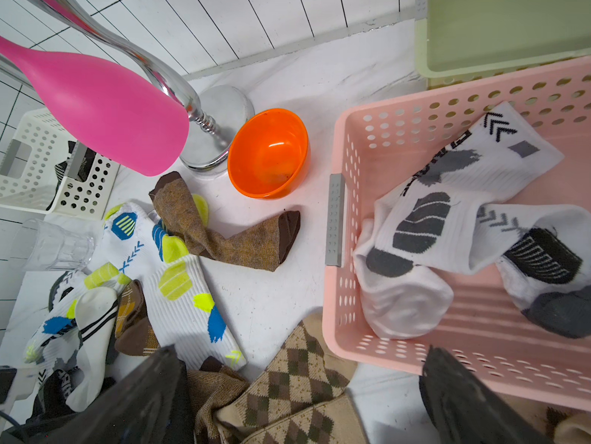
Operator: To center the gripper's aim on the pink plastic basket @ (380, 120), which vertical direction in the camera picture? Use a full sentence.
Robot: To face the pink plastic basket @ (380, 120) head-on, the arm should shift in its camera frame up.
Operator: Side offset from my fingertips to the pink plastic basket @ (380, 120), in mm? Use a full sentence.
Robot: Compared with the fingertips, the pink plastic basket @ (380, 120) sits off to the side by 78 mm right.
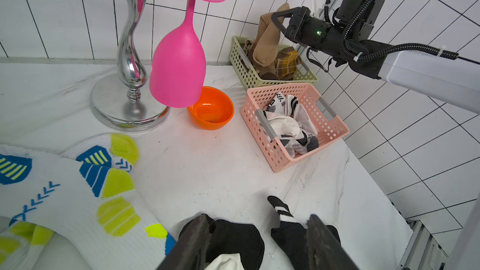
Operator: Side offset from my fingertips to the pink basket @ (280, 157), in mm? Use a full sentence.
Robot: Compared with the fingertips, the pink basket @ (280, 157) sits off to the side by 69 mm right.
